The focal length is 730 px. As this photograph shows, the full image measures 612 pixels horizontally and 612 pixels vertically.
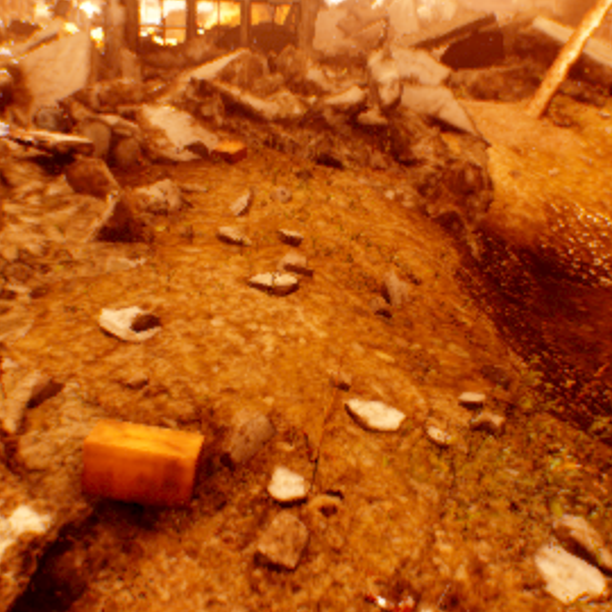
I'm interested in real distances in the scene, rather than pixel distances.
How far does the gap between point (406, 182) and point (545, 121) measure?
18.4 feet

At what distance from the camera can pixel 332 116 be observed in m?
13.2

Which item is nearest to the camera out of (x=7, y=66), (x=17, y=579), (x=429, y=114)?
(x=17, y=579)

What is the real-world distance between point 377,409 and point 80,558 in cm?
259

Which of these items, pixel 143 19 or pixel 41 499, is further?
pixel 143 19

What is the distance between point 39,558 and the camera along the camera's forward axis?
3.98 metres

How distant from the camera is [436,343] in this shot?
800 centimetres

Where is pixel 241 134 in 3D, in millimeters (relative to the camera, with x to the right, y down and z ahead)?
(-1129, -3039, 12887)

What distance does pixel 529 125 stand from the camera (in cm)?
1691

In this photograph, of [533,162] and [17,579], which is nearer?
[17,579]

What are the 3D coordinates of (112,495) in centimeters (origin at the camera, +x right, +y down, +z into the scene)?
(-126, 124, 481)

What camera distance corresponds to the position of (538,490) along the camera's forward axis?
552 cm

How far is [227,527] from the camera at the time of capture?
4.82 meters

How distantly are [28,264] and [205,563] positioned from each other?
451 cm

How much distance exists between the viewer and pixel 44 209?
9102 millimetres

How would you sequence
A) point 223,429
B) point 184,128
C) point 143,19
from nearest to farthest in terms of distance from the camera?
point 223,429
point 184,128
point 143,19

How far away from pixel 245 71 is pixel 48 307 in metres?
8.88

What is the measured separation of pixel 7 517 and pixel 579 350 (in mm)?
8795

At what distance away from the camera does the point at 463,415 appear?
6.48 meters

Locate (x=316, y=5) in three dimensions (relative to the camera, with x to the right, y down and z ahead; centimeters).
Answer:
(30, -803, 1930)

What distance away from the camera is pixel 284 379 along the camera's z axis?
622 cm

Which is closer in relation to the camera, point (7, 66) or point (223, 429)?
point (223, 429)

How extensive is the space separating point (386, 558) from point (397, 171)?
10041mm
